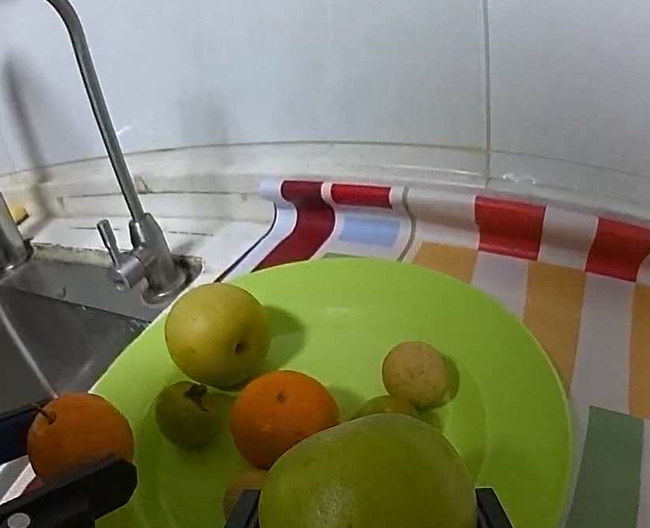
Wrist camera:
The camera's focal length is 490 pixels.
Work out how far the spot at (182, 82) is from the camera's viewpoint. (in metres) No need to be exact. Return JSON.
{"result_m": 0.36}
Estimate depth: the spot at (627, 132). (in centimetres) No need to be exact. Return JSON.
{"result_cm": 24}
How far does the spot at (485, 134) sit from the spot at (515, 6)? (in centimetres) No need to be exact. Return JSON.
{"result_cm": 9}
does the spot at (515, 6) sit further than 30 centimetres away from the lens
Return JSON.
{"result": false}
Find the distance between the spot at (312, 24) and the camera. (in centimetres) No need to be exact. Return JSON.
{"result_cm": 29}
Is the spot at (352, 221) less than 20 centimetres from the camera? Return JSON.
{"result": false}
